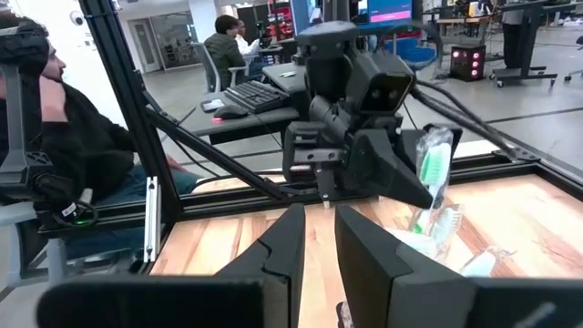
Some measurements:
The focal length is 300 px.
Query: Give the lateral move that would center the gripper on the toothbrush @ (438, 156). Answer in cm. Roughly is fine. Format: JSON Count left as positive.
Result: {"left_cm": -9}
Query: Tell me the along-axis distance from the gripper's tips to the toothbrush @ (438, 156). Answer in cm. Roughly is fine. Format: JSON
Result: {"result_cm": 10}
